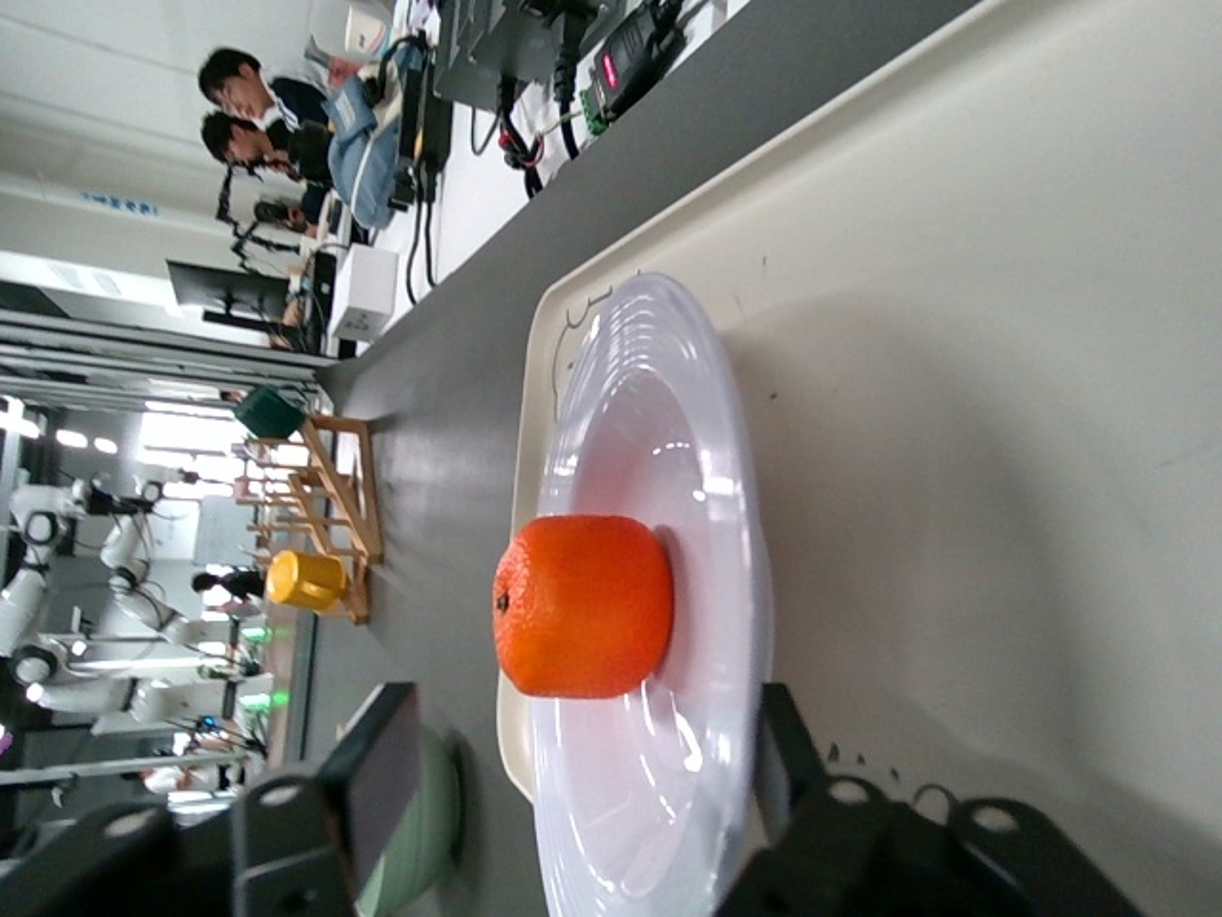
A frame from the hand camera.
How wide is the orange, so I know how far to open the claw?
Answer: Approximately 61 mm
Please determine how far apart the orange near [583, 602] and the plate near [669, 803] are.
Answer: Approximately 68 mm
